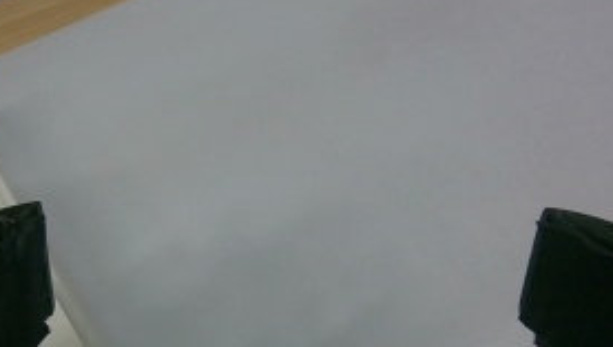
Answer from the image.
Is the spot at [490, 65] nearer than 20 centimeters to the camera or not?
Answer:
Nope
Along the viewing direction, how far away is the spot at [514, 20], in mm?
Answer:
360 millimeters
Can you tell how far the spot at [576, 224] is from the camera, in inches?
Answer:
3.2 inches
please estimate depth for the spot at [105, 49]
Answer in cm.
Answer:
31.3 centimeters
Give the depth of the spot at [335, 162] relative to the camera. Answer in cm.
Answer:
26.9 centimeters
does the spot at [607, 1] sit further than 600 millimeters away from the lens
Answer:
Nope
